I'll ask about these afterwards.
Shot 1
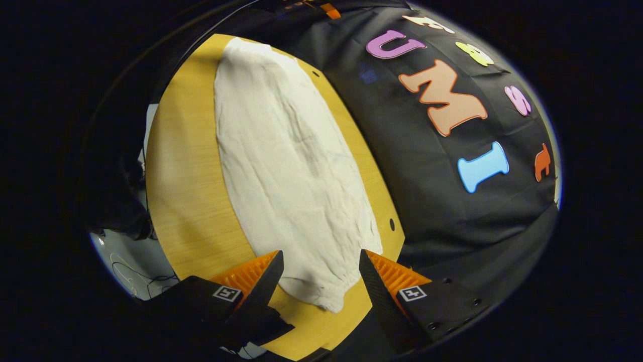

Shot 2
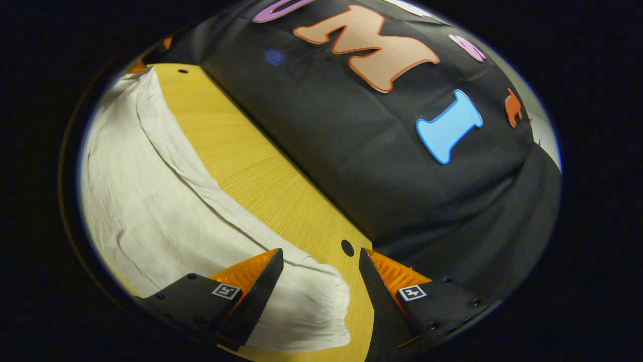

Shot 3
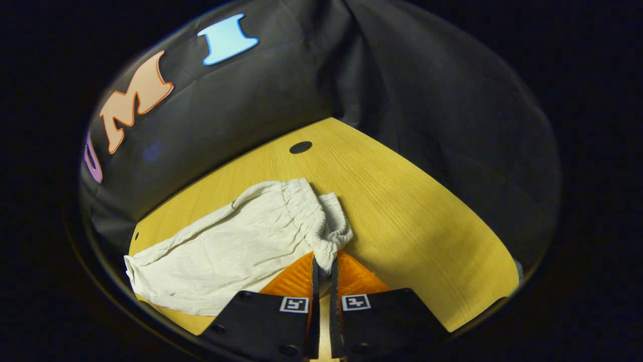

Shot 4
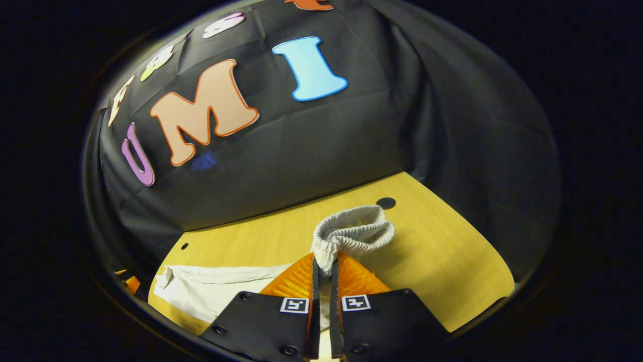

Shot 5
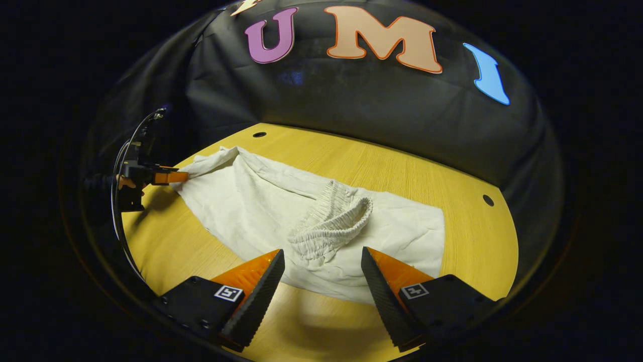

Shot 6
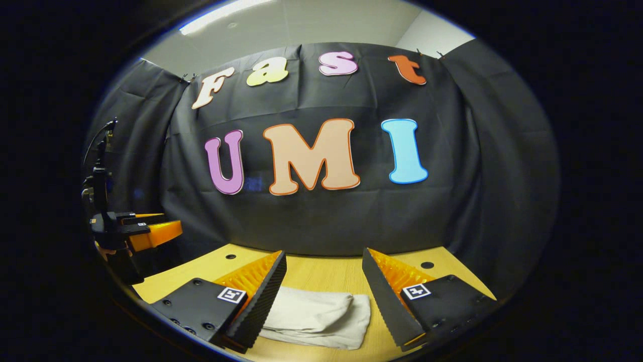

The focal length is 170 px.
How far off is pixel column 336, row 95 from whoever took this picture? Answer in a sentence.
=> From the lens, pixel column 336, row 95 is about 56.1 cm away.
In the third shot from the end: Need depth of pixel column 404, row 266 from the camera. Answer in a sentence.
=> From the lens, pixel column 404, row 266 is about 23.1 cm away.
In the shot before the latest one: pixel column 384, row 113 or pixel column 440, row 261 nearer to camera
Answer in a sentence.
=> Pixel column 384, row 113 and pixel column 440, row 261 differ in depth, and the closer of them is pixel column 440, row 261.
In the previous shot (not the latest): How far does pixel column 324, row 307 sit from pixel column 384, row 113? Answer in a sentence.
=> A straight line from pixel column 384, row 113 to pixel column 324, row 307 would be 53.6 cm long.
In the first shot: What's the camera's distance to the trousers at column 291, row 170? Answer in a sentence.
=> The trousers at column 291, row 170 lie at roughly 24.3 cm from the camera.
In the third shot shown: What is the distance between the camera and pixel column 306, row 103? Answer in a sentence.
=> Measured from the camera, pixel column 306, row 103 is 43.5 cm away.
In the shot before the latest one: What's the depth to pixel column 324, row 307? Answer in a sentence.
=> As far as I can tell, pixel column 324, row 307 is 15.7 cm from the camera.
